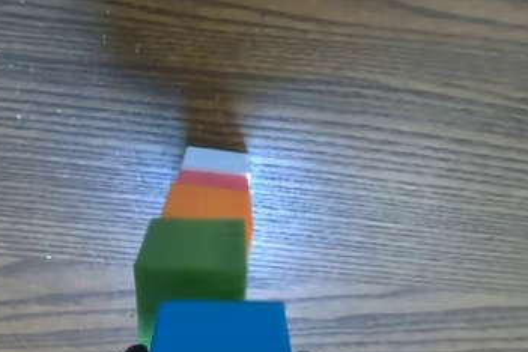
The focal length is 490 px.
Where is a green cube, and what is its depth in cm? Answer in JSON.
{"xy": [191, 260], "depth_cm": 11.6}
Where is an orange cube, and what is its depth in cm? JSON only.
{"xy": [230, 206], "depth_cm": 15.6}
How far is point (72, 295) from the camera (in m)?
0.23
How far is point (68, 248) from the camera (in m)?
0.22
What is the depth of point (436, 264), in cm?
22.6
